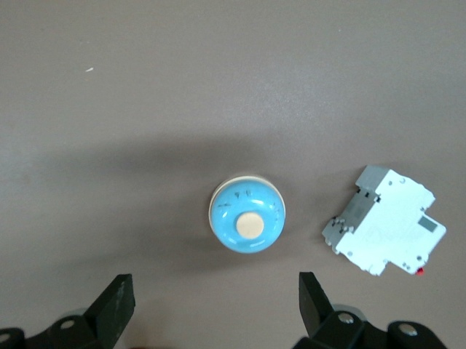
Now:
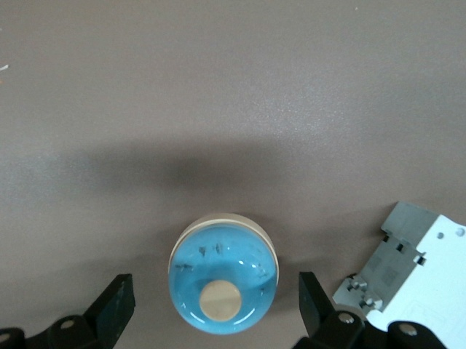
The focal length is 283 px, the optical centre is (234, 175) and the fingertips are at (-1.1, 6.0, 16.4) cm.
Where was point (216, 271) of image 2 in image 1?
[247, 207]
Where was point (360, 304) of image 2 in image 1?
[340, 231]
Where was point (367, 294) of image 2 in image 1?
[344, 225]
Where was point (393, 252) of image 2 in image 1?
[362, 198]
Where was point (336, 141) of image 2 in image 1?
[325, 123]
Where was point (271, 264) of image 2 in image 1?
[281, 204]
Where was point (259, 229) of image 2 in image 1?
[271, 183]
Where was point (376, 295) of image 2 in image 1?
[350, 224]
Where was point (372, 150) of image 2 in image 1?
[350, 129]
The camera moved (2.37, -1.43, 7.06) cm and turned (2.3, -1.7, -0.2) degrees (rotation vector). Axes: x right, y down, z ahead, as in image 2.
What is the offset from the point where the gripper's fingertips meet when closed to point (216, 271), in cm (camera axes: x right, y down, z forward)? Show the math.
Same point in image 1: (247, 207)
Lens distortion: small
With the camera's turn undone = (247, 207) rotated by (-2.3, 1.7, 0.2) degrees = (255, 219)
Shift in y = 219 - 271 = -52 px
Pixels from centre = 219 - 175 = 44 px
Depth = (focal length * move down - pixels from centre * move ahead) / shift = (283 * (-1.43) - 44 * 7.06) / (-52) = (-404.69 - 310.64) / (-52) = -715.33 / (-52) = 13.8 cm
Right of the camera = (x - centre x) * depth / focal length = (216 - 234) * 13.8 / 283 = -0.9 cm
Down from the camera = (y - centre y) * depth / focal length = (271 - 175) * 13.8 / 283 = 4.7 cm
From the fingertips = (right, down, depth) - fingertips = (-0.9, 4.7, 13.8) - (-1.1, 6.0, 16.4) = (0.2, -1.3, -2.6) cm
If I closed now, would that point be between the fingertips? maybe
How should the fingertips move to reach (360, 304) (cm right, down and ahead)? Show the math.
Same point in image 1: (340, 231)
Lens distortion: small
With the camera's turn undone = (340, 231) rotated by (-2.3, 1.7, 0.2) degrees = (350, 244)
Shift in y = 244 - 304 = -60 px
Pixels from centre = 244 - 175 = 69 px
Depth = (focal length * move down - pixels from centre * move ahead) / shift = (283 * (-1.43) - 69 * 7.06) / (-60) = (-404.69 - 487.14) / (-60) = -891.83 / (-60) = 14.9 cm
Right of the camera = (x - centre x) * depth / focal length = (360 - 234) * 14.9 / 283 = 6.6 cm
Down from the camera = (y - centre y) * depth / focal length = (304 - 175) * 14.9 / 283 = 6.8 cm
From the fingertips = (right, down, depth) - fingertips = (6.6, 6.8, 14.9) - (-1.1, 6.0, 16.4) = (7.7, 0.8, -1.5) cm
If I closed now, would that point be between the fingertips? no
